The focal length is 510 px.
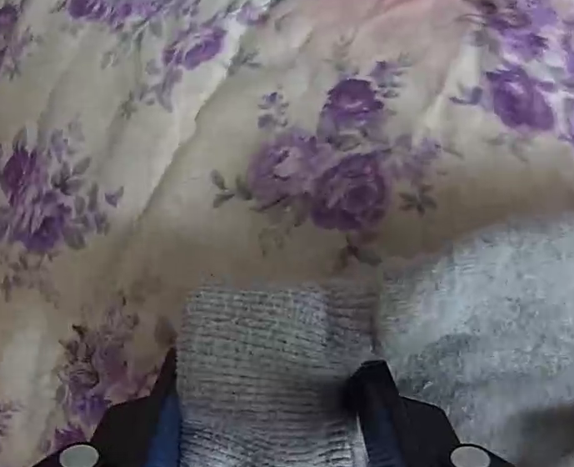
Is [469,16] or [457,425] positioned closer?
[457,425]

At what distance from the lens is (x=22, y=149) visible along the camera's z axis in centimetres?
16.3

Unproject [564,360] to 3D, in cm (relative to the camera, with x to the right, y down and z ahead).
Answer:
(6.4, 2.9, 10.3)

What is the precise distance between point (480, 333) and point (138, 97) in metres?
0.12

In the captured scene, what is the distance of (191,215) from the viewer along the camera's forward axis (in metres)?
0.14

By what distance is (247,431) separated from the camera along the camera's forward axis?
90mm

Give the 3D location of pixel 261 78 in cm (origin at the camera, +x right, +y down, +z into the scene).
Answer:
(-0.7, -4.5, 14.6)

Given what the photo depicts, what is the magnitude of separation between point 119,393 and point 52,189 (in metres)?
0.07

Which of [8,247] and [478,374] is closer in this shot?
[478,374]

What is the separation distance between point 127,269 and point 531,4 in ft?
0.47

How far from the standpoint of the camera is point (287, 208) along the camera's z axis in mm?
134

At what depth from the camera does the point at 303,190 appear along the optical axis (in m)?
0.13

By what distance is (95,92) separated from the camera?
0.524 feet

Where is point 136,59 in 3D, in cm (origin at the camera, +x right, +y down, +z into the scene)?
(-5.0, -5.8, 15.9)

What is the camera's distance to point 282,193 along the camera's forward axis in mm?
136

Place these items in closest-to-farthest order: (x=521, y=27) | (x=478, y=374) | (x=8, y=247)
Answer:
(x=478, y=374), (x=521, y=27), (x=8, y=247)

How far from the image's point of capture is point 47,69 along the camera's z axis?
0.551 feet

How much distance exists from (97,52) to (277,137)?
0.254ft

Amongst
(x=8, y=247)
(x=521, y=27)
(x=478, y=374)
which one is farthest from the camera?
(x=8, y=247)

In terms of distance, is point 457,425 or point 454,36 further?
point 454,36

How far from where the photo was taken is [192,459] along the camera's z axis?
8.8 centimetres

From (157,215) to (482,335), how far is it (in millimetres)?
94

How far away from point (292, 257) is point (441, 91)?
0.06 metres
